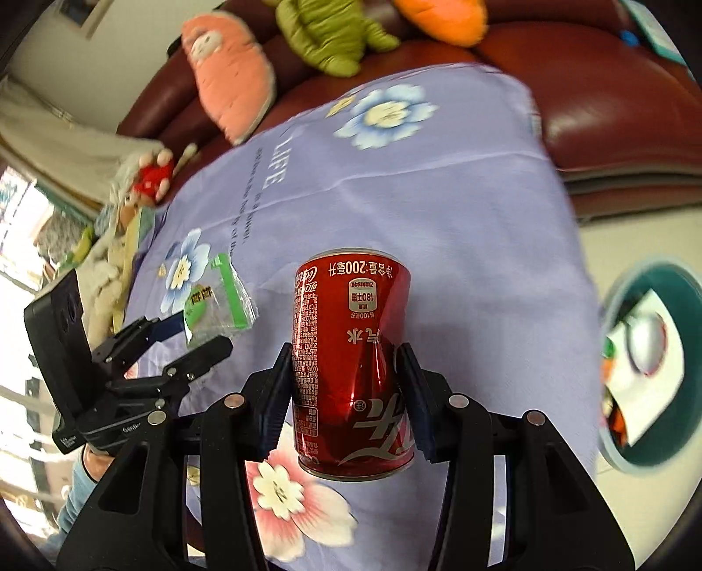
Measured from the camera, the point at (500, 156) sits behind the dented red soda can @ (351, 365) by 0.113 m.
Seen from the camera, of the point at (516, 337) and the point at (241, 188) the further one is the point at (241, 188).
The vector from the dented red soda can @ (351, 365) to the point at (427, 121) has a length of 0.295 m.
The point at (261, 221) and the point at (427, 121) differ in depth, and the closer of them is the point at (427, 121).
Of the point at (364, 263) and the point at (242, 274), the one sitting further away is the point at (242, 274).
